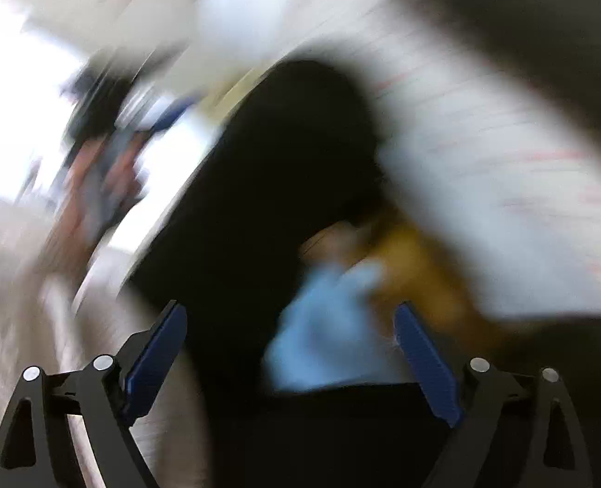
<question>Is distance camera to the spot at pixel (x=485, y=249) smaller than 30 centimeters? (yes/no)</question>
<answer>Yes</answer>
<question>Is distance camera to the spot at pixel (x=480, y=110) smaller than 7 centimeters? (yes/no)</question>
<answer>No</answer>
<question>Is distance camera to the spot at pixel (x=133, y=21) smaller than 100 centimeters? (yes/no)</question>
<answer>Yes</answer>
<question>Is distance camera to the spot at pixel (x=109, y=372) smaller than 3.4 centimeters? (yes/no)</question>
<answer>No</answer>
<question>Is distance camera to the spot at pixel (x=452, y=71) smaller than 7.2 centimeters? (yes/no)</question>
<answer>No</answer>
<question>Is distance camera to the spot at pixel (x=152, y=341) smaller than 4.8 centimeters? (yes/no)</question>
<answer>No</answer>
